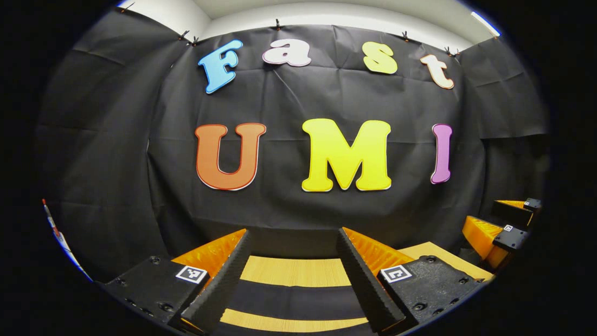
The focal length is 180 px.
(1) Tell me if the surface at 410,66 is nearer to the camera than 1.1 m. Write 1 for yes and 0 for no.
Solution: 1
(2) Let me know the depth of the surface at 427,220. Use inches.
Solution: roughly 22.3 in
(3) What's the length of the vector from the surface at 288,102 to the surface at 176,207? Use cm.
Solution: roughly 71.4 cm
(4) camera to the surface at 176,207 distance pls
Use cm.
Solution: roughly 62.8 cm
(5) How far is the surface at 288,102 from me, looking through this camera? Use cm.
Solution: roughly 62.0 cm
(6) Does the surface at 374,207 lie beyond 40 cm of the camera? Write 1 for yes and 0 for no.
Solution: 1
